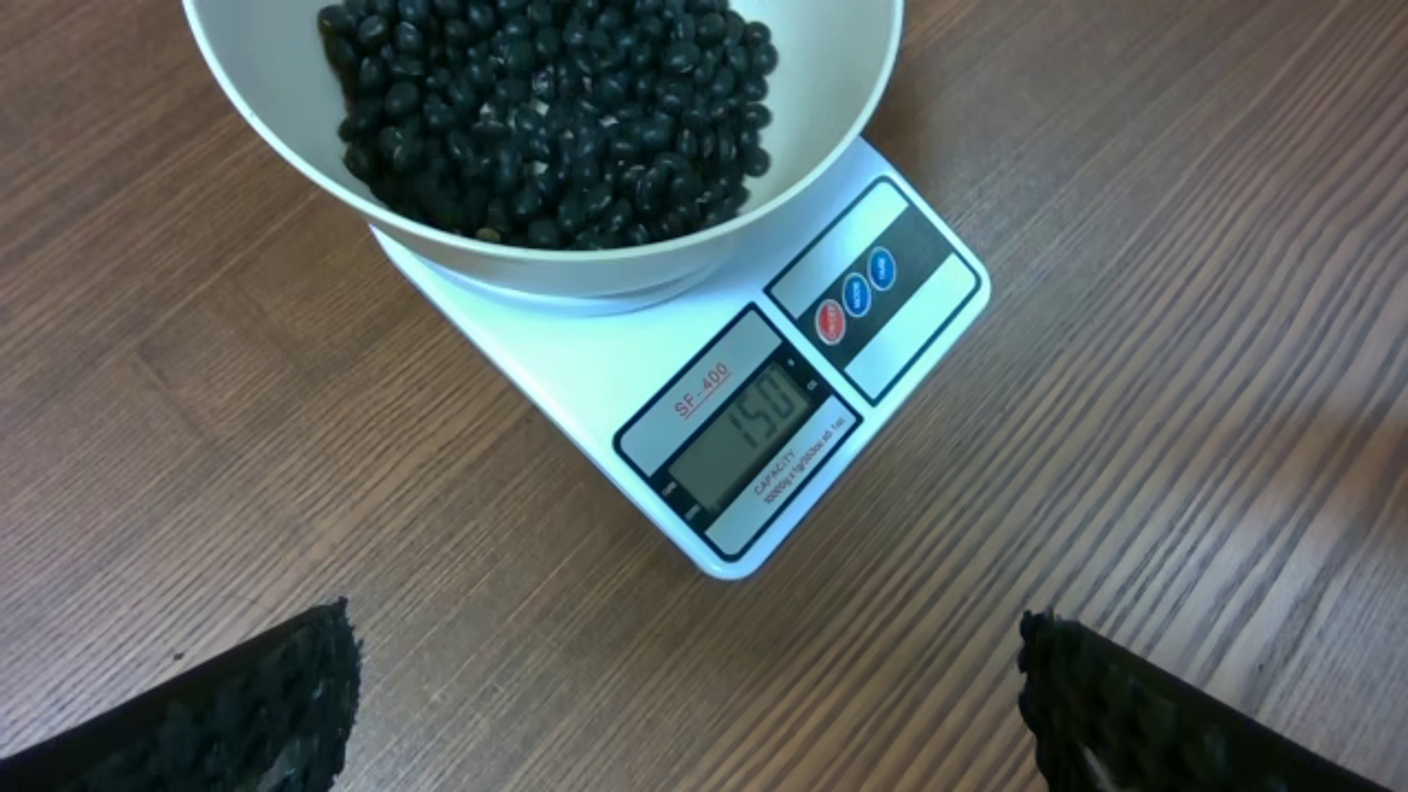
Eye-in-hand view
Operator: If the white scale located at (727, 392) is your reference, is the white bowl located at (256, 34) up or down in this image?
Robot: up
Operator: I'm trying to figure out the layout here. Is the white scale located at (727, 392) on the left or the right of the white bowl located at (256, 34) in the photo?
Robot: right
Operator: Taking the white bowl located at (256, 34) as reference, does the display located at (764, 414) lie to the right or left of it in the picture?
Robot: right
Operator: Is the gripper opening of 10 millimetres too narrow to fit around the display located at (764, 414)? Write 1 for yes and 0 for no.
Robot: 1
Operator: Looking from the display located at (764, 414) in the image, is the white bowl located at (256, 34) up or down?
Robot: up
